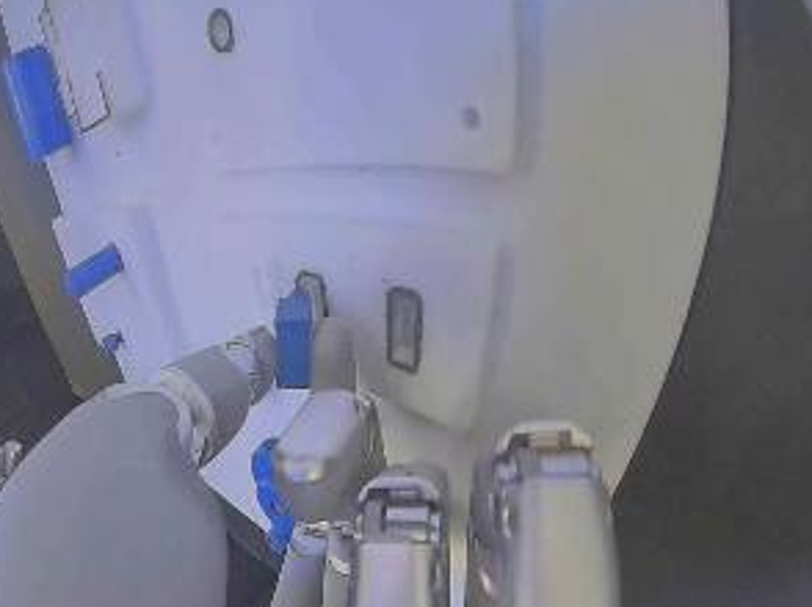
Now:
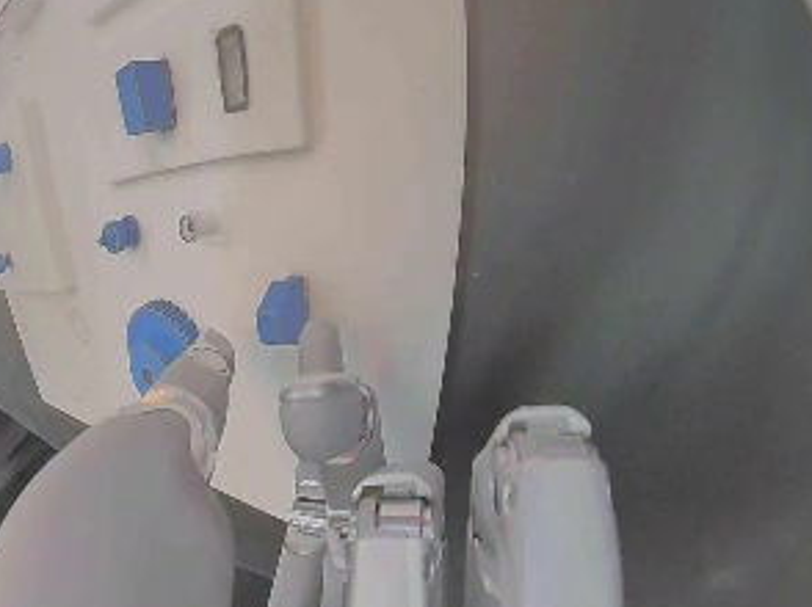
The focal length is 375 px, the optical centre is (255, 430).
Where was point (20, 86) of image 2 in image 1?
[125, 187]
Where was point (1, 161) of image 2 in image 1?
[110, 265]
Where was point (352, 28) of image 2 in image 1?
[547, 342]
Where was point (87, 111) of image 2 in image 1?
[215, 260]
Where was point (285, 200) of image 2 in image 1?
[440, 445]
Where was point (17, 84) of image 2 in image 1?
[121, 182]
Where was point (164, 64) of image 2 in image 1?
[322, 283]
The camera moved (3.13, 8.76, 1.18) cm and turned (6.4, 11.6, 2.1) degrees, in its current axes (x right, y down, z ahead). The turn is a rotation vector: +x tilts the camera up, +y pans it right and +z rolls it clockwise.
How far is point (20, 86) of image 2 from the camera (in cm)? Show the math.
In image 1: (125, 187)
Lens distortion: too large to triangulate
Depth by eye ≈ 17.6 cm
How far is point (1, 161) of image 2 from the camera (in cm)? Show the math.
In image 1: (110, 265)
Lens distortion: too large to triangulate
Depth by eye ≈ 18.8 cm
